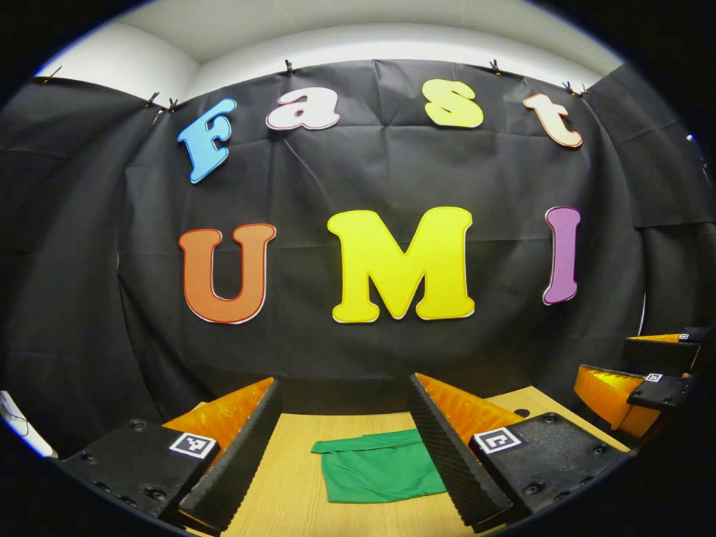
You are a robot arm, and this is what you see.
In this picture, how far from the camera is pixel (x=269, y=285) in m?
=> 0.460 m.
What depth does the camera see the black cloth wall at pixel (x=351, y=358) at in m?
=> 0.473 m.
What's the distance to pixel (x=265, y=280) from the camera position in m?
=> 0.459 m.
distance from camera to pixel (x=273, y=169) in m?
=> 0.459 m.
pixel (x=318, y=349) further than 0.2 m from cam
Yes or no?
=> Yes.
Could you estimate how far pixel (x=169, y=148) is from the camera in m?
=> 0.433 m.
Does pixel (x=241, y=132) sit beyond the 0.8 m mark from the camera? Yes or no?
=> No.
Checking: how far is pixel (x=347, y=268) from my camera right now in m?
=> 0.464 m.
